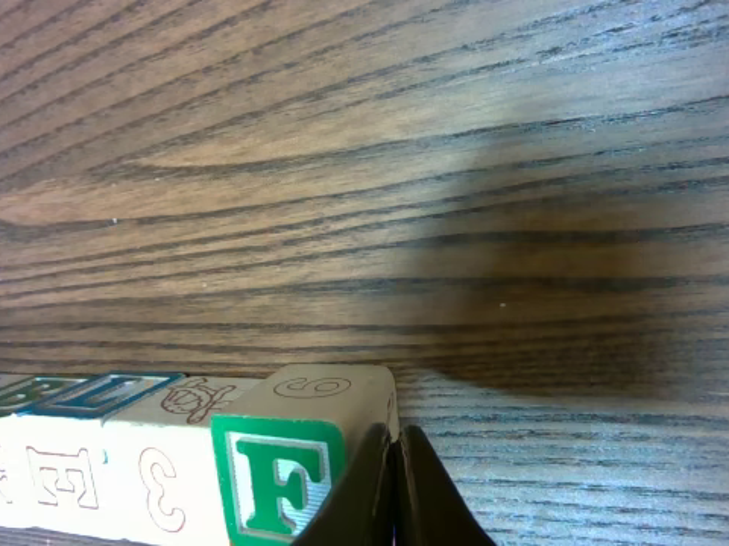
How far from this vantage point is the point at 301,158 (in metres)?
0.117

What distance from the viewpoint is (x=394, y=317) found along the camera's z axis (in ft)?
0.378

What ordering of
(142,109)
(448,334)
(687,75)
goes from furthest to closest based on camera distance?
(142,109), (448,334), (687,75)

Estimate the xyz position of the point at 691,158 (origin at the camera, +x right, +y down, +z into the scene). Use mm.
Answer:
(62, -22, 88)

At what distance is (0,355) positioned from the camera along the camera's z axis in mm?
169

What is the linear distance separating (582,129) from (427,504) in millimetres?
75

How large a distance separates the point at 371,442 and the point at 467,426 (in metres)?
0.038

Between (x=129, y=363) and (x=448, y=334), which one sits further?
(x=129, y=363)

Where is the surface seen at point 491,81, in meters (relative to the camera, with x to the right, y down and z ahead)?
(0.026, -0.039, 0.099)

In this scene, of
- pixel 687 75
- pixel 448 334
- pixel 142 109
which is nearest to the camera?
pixel 687 75

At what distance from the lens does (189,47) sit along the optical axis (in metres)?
0.124

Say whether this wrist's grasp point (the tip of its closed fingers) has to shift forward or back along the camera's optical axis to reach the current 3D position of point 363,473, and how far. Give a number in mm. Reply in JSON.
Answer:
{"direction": "back", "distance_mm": 23}

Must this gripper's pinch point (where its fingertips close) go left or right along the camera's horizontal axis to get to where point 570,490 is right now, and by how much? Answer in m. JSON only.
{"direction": "right", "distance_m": 0.041}

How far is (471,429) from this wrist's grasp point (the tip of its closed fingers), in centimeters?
2.7

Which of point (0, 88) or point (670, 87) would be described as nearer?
point (670, 87)

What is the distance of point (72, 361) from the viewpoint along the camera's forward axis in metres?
0.157

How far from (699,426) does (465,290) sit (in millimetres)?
54

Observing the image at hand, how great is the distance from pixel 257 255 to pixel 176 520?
6.3cm

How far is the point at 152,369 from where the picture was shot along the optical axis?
0.477 ft

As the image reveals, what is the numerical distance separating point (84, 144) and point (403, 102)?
0.093 metres

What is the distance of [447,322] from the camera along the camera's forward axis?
4.37 inches

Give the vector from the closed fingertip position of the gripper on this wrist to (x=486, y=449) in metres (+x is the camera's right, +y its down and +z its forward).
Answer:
(0.023, 0.006, 0.018)

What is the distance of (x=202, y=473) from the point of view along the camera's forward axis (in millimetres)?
104

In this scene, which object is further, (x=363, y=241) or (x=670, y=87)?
(x=363, y=241)

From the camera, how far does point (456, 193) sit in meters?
0.105

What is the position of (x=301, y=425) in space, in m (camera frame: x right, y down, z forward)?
(-0.011, 0.028, 0.092)

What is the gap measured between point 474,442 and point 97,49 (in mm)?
140
